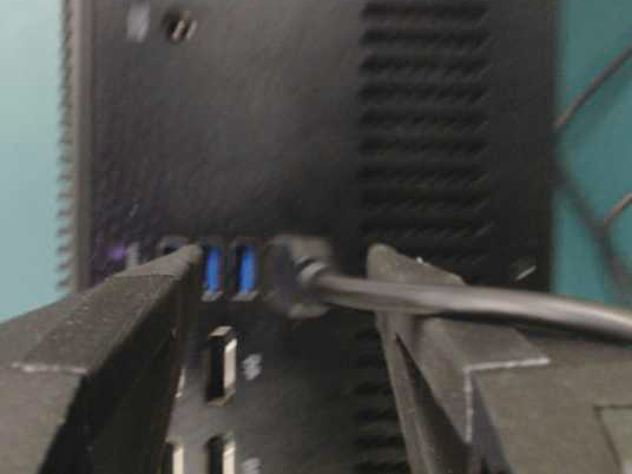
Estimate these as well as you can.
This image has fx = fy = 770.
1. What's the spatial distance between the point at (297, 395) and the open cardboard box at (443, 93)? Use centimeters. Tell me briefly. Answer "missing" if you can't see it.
missing
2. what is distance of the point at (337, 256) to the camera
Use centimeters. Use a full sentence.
The point at (337, 256) lies at roughly 18.9 cm from the camera.
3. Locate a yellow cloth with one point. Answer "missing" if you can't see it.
missing
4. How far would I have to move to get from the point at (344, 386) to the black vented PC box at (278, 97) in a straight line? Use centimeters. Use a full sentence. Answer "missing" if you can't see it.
The 3D distance between the point at (344, 386) and the black vented PC box at (278, 97) comes to 7.4 cm.
